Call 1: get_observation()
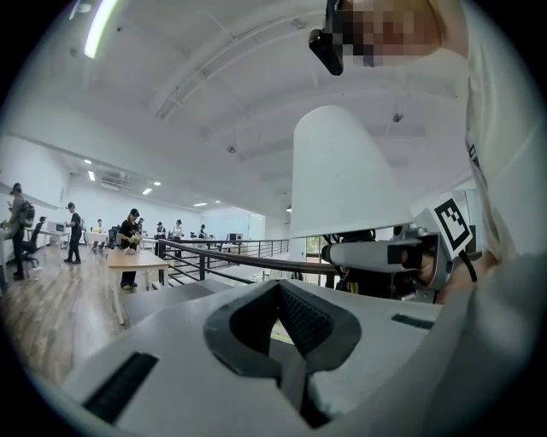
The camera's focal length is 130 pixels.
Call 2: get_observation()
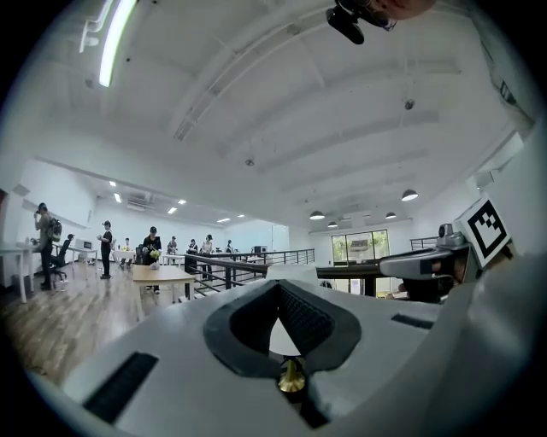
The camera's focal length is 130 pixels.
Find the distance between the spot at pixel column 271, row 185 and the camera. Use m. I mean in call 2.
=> roughly 5.1 metres
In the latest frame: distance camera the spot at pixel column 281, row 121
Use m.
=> roughly 2.4 metres
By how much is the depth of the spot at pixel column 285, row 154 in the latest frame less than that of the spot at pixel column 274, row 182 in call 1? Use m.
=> 2.0 metres
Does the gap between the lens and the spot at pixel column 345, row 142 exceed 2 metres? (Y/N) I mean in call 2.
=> Y
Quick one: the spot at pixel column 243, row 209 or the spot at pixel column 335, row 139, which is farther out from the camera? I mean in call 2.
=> the spot at pixel column 243, row 209
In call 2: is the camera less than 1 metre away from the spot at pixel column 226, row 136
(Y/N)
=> N
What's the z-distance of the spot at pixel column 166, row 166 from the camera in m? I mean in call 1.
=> roughly 2.2 metres
